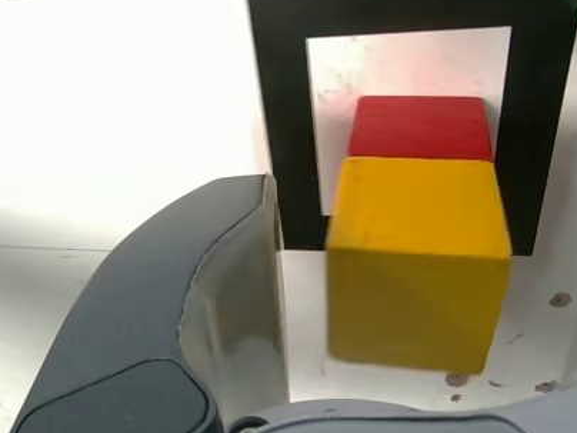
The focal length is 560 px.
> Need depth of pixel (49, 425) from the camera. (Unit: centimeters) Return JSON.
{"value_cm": 6.7}
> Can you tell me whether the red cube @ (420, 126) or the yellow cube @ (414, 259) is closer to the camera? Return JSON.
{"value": "yellow cube"}
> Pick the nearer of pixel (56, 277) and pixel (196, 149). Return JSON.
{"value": "pixel (196, 149)"}
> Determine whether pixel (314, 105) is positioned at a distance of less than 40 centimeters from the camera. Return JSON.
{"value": true}
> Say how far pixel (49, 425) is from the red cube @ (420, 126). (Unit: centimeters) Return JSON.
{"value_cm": 13.4}
